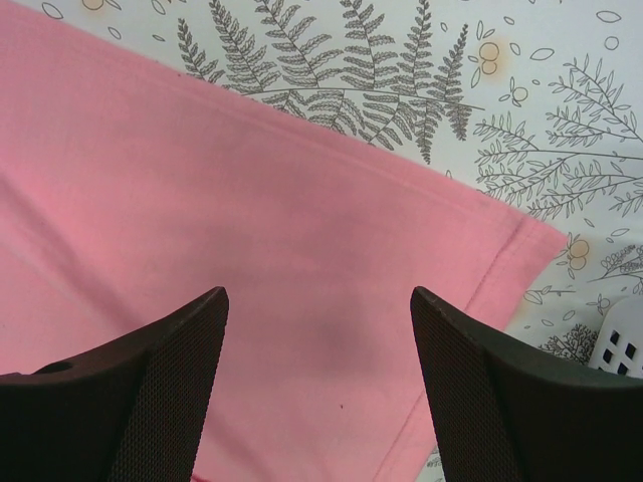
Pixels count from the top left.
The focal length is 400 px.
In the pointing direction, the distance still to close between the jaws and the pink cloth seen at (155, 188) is 2.3 inches.
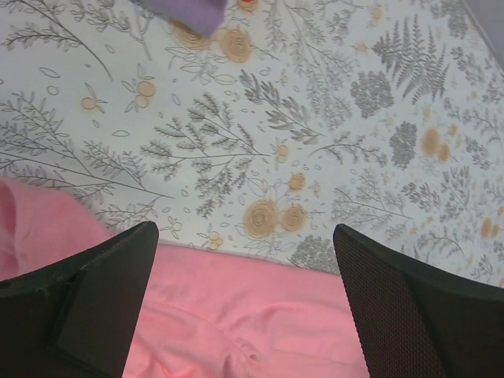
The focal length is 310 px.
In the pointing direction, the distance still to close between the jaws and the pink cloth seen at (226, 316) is 0.6 inches.
